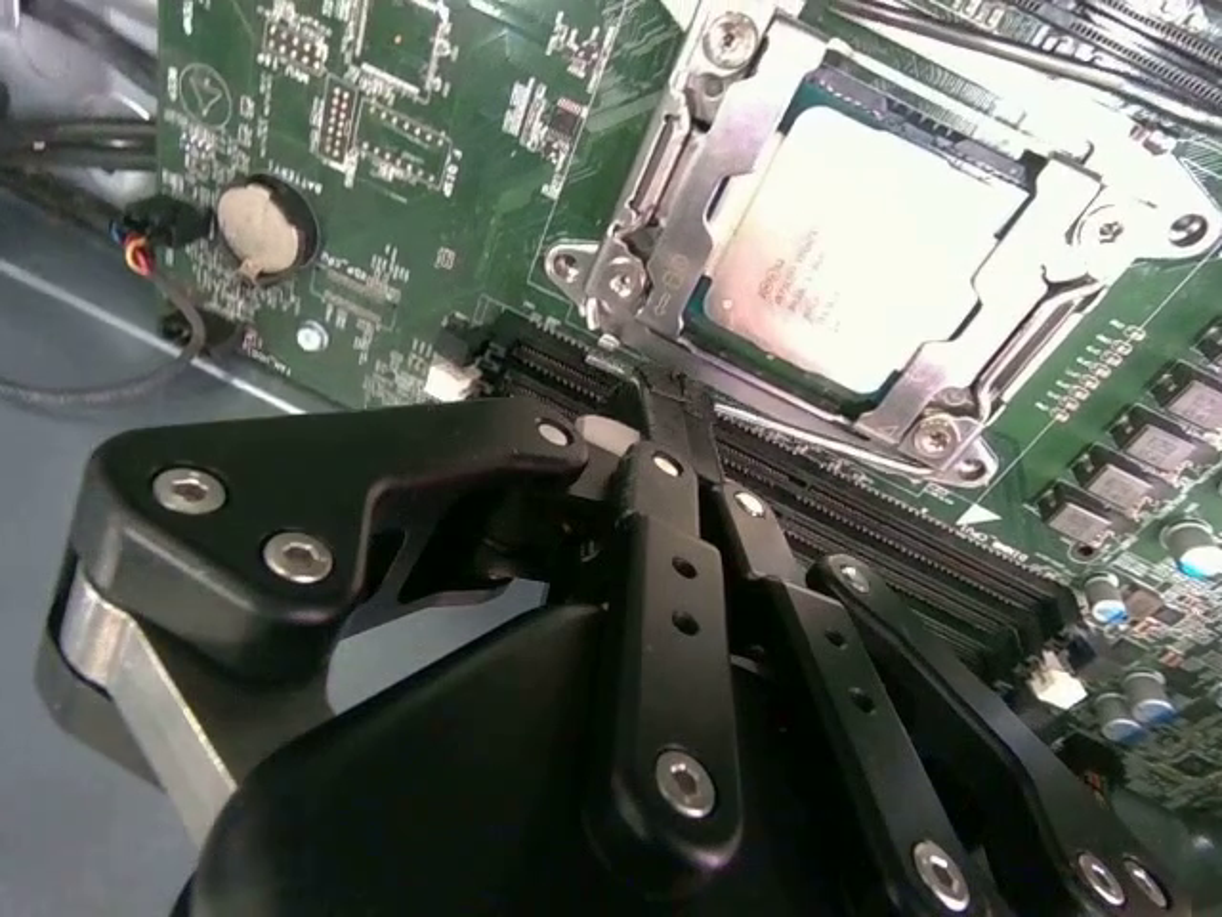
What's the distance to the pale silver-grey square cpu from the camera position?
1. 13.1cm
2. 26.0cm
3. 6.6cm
1
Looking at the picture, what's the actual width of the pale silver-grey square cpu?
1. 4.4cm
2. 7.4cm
1
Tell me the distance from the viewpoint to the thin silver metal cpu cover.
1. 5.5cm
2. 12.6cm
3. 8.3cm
2
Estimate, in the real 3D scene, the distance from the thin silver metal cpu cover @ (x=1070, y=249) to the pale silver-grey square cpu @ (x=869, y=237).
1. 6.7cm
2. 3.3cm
2
